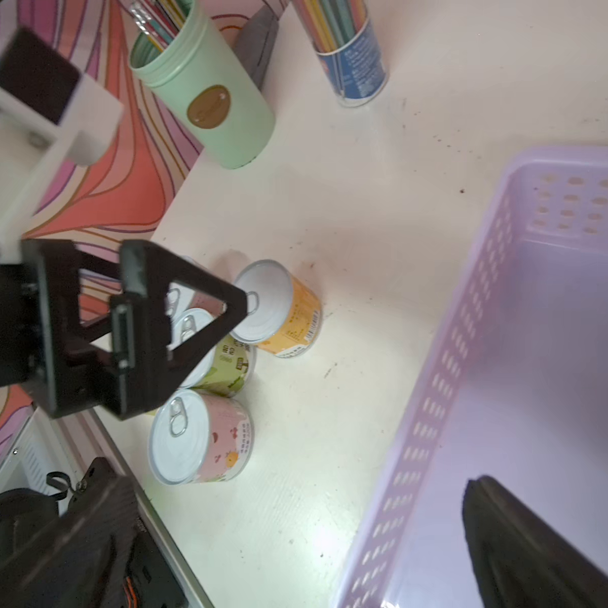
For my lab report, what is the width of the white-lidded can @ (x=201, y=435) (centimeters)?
Approx. 9.4 cm.
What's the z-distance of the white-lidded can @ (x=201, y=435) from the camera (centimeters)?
Approx. 29.0 cm.
